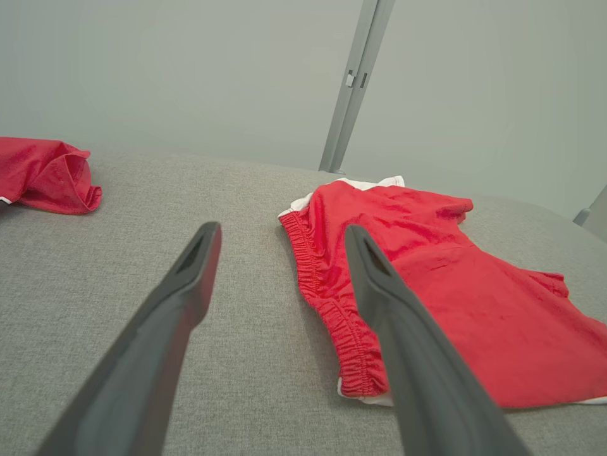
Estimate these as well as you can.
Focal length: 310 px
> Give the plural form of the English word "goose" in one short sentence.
The plural of "goose" is "geese".
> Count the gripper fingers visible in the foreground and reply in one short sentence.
There are two gripper fingers visible.
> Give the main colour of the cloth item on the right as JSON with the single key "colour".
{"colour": "red"}
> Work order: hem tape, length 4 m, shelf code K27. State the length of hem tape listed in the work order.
4 m
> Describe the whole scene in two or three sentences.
A red cloth item with a gathered edge and some white showing at its borders lies on a grey, fabric-like surface. Part of another red cloth item is visible at the left edge, and a pale wall or panel with a metal strip stands behind. Two dark gripper fingers reach in from the bottom of the view.
> What distance separates the garment seen at 466,297 from the camera?
0.304 m.
